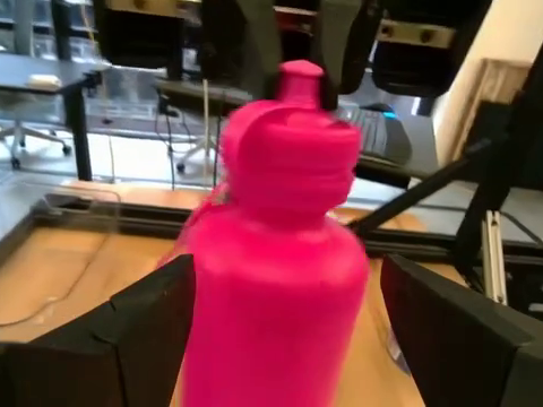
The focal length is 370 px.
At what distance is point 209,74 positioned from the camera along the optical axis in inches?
7.19

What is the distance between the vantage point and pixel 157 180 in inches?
103.90

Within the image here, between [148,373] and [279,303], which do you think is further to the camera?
[279,303]

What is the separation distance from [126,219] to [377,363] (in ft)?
1.46

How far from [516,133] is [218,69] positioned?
0.52 metres

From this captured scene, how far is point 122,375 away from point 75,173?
9.660 ft

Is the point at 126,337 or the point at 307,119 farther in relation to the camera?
the point at 307,119

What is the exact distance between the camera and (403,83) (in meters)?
0.20

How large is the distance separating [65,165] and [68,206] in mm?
2448

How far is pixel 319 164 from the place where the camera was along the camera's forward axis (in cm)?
11.3

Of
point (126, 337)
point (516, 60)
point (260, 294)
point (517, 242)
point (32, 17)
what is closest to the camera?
point (126, 337)

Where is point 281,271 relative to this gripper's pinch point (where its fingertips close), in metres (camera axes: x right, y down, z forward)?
(-0.001, 0.001, 0.002)

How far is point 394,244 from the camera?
65.9 centimetres

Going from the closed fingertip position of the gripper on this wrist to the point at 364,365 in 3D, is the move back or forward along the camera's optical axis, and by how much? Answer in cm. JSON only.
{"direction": "forward", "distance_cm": 32.7}

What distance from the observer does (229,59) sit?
0.18 metres

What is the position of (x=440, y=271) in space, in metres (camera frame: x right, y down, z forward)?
(0.282, 0.115, 0.627)

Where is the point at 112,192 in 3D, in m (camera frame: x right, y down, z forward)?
(-0.304, -0.021, 0.683)

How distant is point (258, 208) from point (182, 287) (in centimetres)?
3.9

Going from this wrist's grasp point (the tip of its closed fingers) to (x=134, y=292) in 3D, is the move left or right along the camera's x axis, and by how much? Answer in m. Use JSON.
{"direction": "left", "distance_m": 0.034}

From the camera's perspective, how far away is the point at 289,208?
117 mm

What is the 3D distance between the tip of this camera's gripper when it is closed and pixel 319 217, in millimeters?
23

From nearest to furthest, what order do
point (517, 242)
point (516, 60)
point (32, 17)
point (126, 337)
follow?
point (126, 337), point (517, 242), point (32, 17), point (516, 60)

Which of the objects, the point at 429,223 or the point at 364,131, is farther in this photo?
the point at 364,131

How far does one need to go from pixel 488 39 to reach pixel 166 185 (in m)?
2.75

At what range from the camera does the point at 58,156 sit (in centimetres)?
283.3

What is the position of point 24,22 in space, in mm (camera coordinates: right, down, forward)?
(-1853, -1362, 2631)

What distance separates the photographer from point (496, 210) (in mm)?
600
